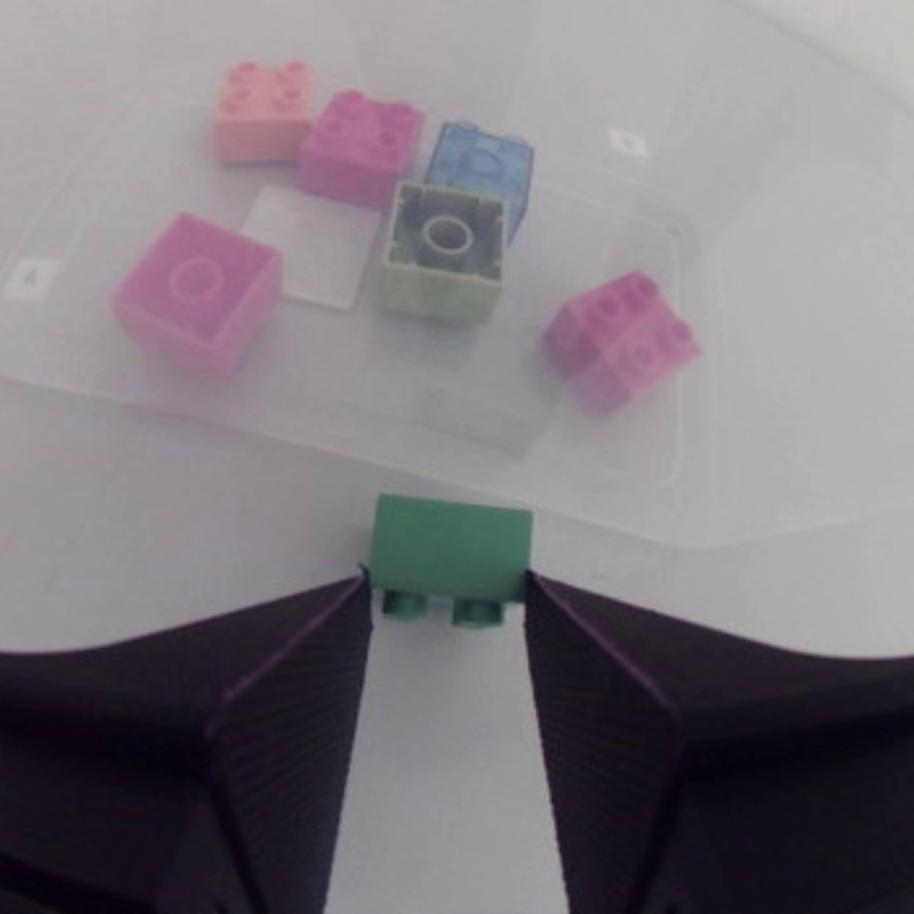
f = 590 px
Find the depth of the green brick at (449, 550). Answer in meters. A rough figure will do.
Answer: The green brick at (449, 550) has a depth from the camera of 0.11 meters.
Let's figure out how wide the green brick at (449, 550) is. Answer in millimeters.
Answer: To fit around the green brick at (449, 550), the fingers should spread 19 millimeters.
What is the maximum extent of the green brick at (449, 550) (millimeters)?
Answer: The estimate for the length of the green brick at (449, 550) is 31 millimeters.
